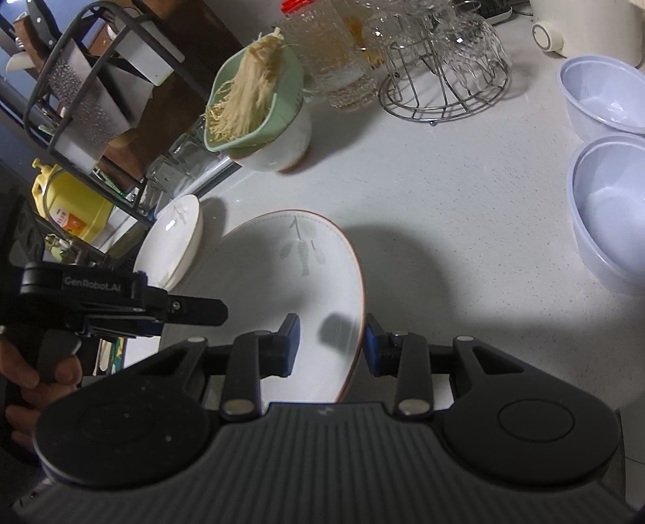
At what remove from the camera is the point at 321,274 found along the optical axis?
0.188 metres

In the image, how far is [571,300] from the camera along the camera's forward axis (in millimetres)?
147

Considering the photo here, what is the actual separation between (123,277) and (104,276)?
11 millimetres

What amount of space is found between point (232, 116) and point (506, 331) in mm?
340

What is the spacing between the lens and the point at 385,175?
0.284 m

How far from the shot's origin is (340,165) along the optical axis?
0.327 meters

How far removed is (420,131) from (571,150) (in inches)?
6.24

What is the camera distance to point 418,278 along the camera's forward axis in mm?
218

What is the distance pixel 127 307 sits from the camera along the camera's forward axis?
0.128 metres

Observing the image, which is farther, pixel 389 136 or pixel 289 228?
pixel 389 136

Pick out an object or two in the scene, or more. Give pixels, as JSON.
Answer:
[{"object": "black shelf rack", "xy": [89, 80]}, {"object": "yellow bottle", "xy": [68, 204]}]

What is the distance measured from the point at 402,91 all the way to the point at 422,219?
0.200 m

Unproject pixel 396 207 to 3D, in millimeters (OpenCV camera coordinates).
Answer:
(61, -37, 260)

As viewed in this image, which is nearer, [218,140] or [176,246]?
[218,140]

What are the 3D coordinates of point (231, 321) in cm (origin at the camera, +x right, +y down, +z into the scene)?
(-7.0, 5.2, 20.8)

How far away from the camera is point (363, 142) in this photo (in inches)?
12.90

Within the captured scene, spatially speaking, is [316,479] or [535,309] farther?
[535,309]

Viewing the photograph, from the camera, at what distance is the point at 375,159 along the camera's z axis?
0.303 meters
